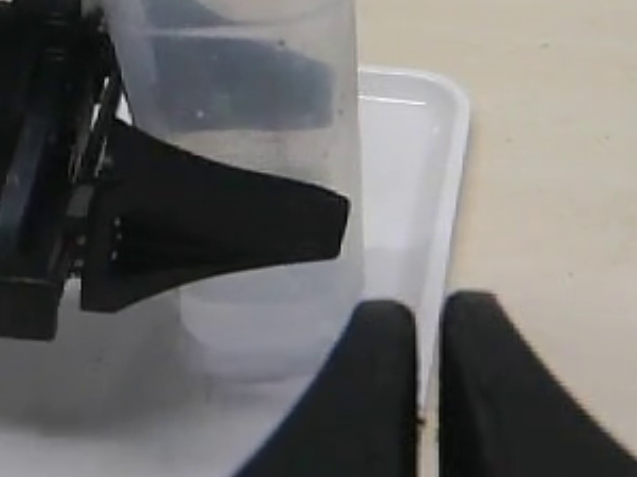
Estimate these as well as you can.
Give me the range from the camera to the spot at pixel (548, 69).
20.5 in, roughly.
I need to know: is the spot at pixel (471, 371) nearer the camera than the spot at pixel (278, 154) is?
Yes
Please identify which of the spot at pixel (429, 203) and the spot at pixel (488, 73) is nearest the camera.
Going with the spot at pixel (429, 203).
What depth would a depth sensor at the camera report for the spot at pixel (484, 218)?
About 17.0 in.
